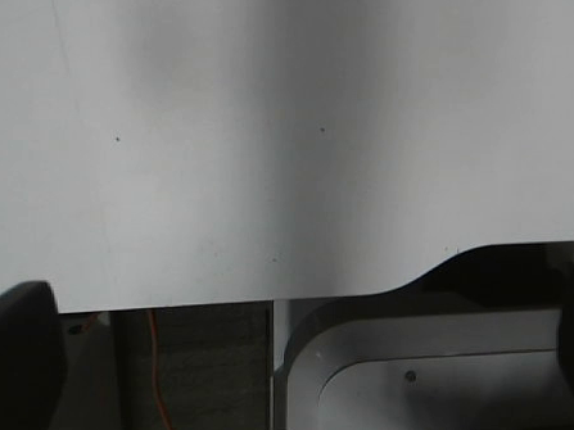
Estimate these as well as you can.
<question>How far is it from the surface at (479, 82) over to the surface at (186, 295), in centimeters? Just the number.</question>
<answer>17.2</answer>
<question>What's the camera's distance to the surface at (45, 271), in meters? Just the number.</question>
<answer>0.310</answer>
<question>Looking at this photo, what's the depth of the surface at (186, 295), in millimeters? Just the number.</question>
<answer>317</answer>
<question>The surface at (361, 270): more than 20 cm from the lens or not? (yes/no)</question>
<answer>Yes</answer>
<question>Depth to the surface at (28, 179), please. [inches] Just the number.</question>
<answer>11.5</answer>
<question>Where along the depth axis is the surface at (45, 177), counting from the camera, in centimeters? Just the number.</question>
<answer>29.1</answer>
